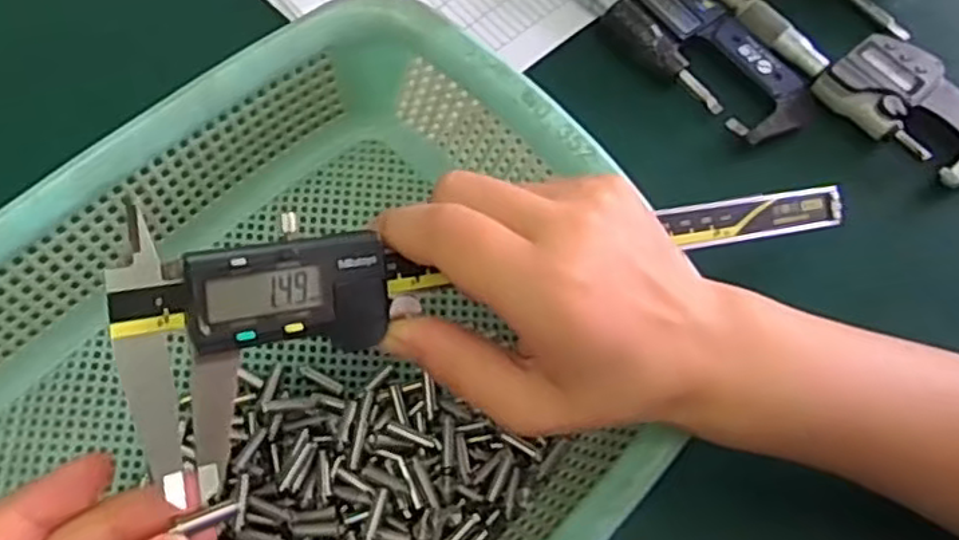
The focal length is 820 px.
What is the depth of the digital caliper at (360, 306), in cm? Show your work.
Edge pixels: (128, 237), (840, 223)
Real size ≈ 24.7 cm
Apparent size = sqrt((840 - 128)^2 + (237 - 223)^2) = 712 px
Depth = focal length * real size / apparent size = 820 * 24.7 / 712 = 28.4 cm
